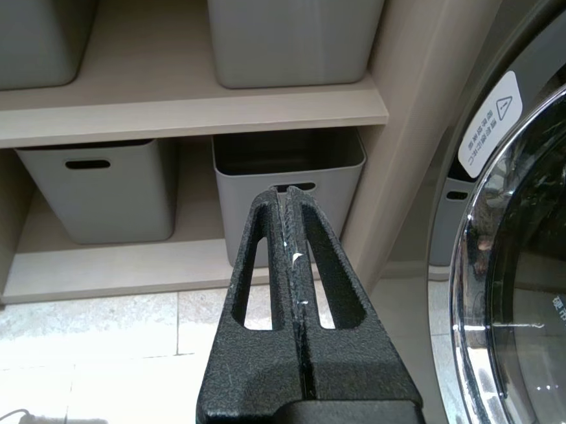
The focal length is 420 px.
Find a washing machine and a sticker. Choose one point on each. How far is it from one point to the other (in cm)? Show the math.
Washing machine: at (544, 242), depth ≈ 37.0 cm
Sticker: at (501, 109), depth ≈ 33.7 cm
Offset across the image ≈ 12.5 cm
Depth offset = 37.0 - 33.7 = 3.3 cm
Distance = √(offset across the image² + depth offset²) = √(12.5² + 3.3²) = 12.9 cm
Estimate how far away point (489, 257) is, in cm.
40.6
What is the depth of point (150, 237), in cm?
91.6
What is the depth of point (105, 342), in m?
0.830
